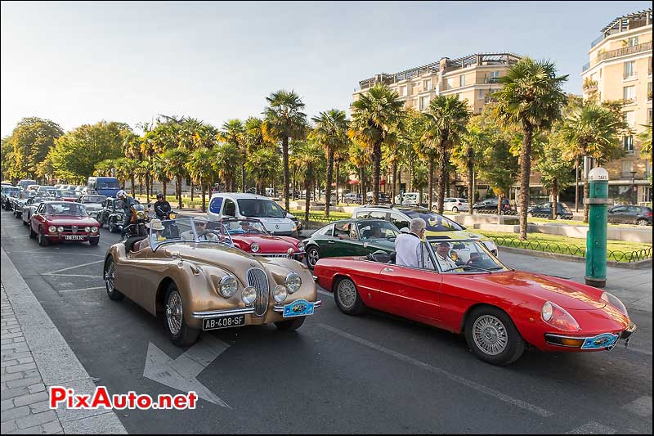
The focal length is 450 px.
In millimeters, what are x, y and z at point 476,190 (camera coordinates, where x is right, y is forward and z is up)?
(21848, 66625, 4070)

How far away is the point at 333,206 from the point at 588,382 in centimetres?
3818

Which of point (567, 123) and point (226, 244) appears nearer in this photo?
point (226, 244)

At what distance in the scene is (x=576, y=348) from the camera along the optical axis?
4.71 m

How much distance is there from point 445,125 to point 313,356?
21.9 meters

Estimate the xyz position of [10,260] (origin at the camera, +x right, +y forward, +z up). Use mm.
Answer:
(-8274, 11883, -1110)

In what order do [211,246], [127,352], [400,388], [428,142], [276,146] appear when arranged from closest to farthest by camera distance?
[400,388]
[127,352]
[211,246]
[428,142]
[276,146]

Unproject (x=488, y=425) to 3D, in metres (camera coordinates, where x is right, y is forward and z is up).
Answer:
(1.36, 3.83, -1.75)

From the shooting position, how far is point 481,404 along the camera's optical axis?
4242 mm

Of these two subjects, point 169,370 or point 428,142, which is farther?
point 428,142

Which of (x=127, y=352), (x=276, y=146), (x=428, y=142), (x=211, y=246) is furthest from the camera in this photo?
(x=276, y=146)

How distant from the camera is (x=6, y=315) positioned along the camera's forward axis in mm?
6449

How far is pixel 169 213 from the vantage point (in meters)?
15.5

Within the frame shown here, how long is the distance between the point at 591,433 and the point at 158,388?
153 inches

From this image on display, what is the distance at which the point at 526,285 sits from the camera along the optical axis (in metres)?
5.53

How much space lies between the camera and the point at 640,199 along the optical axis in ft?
164

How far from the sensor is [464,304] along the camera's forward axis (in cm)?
559

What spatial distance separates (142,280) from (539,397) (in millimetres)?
5250

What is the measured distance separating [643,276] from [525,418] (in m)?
10.7

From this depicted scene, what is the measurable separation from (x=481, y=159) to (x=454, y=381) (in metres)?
36.6

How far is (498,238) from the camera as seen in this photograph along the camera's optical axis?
19.7 meters

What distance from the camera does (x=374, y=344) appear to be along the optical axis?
5.96m
